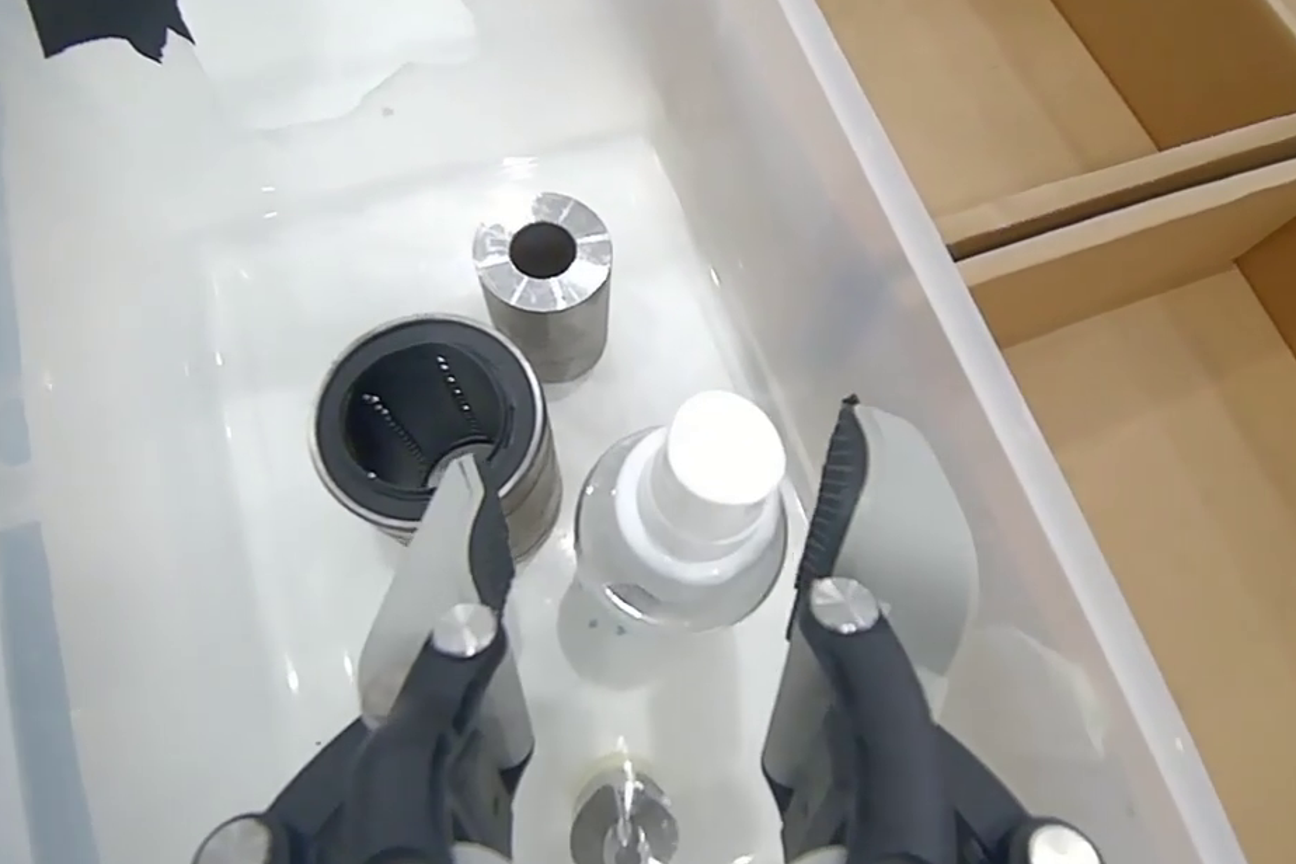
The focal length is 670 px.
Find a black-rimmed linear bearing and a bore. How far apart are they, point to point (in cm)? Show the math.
Black-rimmed linear bearing: at (421, 428), depth ≈ 18.6 cm
Bore: at (546, 286), depth ≈ 18.0 cm
Offset in the image plane ≈ 5.2 cm
Depth offset = 18.6 − 18.0 = 0.6 cm
Distance = √(offset in the image plane² + depth offset²) = √(5.2² + 0.6²) = 5.2 cm
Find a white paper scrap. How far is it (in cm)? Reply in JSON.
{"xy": [323, 32], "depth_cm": 18.1}
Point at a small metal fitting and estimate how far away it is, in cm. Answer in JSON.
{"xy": [624, 833], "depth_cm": 18.6}
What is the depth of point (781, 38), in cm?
16.2
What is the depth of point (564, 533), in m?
0.212
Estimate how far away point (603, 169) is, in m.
0.252
